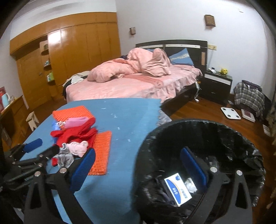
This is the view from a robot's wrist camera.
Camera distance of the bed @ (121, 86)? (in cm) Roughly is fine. about 85 centimeters
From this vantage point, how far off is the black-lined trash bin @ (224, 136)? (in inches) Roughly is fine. about 10 inches
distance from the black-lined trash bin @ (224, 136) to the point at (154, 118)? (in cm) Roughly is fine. about 25 centimeters
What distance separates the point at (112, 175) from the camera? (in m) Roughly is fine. about 0.19 meters
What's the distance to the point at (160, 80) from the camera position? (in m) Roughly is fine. about 0.95 meters
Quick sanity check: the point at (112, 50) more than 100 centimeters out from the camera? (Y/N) Y
